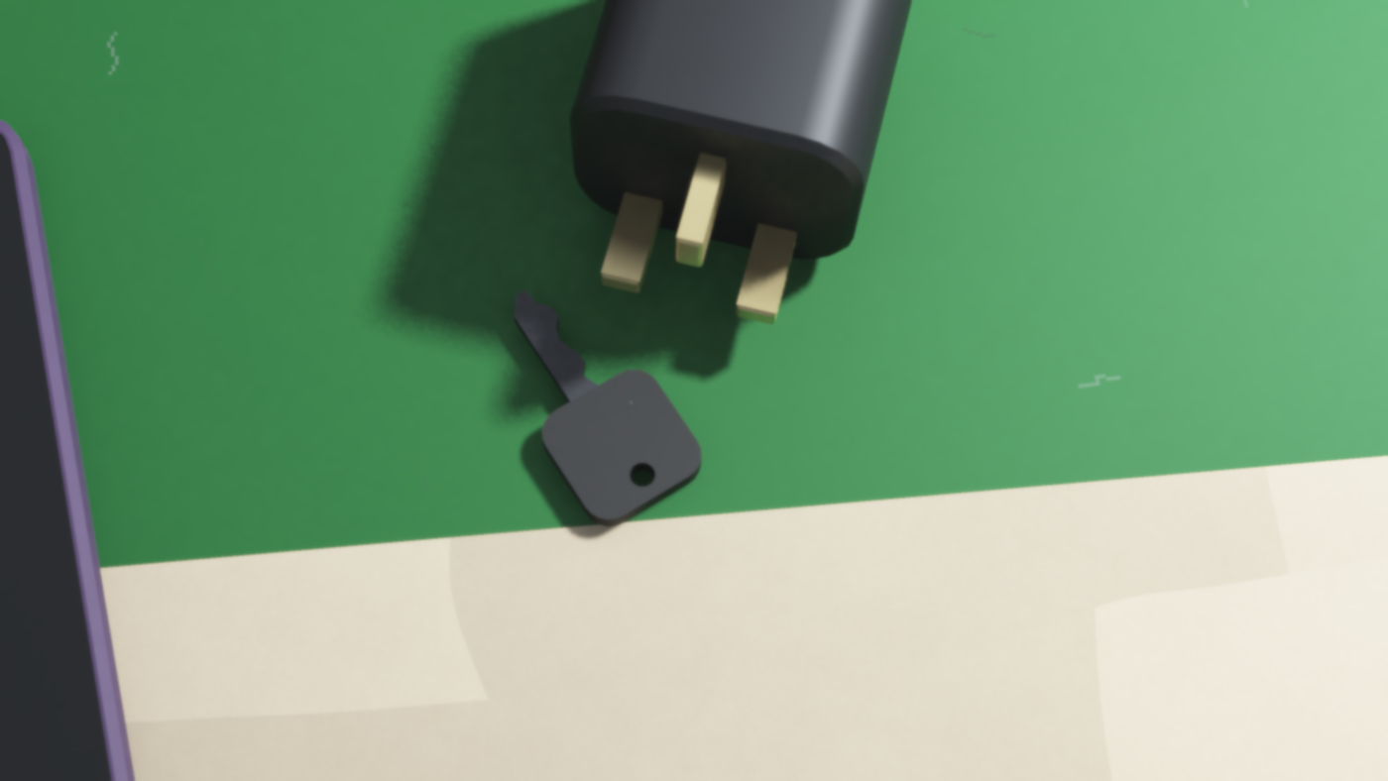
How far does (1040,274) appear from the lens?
0.341 meters

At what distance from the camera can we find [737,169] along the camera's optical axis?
0.317 m

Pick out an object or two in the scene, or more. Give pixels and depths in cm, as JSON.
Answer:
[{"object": "key", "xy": [608, 428], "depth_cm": 32.6}]

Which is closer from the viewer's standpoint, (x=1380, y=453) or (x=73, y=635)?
(x=73, y=635)

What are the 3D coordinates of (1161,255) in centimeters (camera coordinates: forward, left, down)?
(34.3, -7.7, -2.2)

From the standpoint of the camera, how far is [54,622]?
1.012 ft

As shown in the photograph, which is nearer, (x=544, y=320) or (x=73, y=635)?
(x=73, y=635)

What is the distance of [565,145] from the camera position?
1.145 ft

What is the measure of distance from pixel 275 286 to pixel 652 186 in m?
0.065

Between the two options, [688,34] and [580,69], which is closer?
[688,34]

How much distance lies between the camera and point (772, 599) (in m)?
0.320

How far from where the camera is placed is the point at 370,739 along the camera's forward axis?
1.020 ft

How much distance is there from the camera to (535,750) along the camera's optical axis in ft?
1.019

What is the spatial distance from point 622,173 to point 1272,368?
110 mm

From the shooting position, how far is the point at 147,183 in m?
0.345

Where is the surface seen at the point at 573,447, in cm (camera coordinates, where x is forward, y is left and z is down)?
(32.5, 1.9, 0.9)

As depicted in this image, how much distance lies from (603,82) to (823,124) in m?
0.034

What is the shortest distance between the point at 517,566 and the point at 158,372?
6.7 cm
